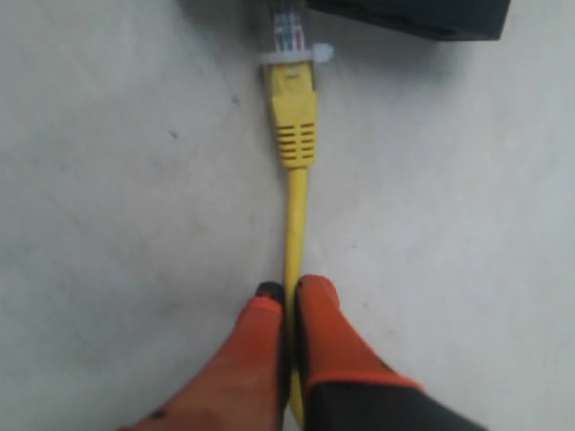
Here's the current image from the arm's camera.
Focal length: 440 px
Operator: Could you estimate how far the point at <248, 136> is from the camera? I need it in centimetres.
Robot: about 12.0 cm
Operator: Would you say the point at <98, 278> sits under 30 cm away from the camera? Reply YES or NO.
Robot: YES
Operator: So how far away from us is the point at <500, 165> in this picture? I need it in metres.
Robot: about 0.156 m
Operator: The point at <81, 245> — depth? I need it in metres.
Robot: about 0.113 m
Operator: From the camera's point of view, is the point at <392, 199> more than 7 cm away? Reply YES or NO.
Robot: YES
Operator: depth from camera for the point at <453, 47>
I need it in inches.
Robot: about 5.3 in
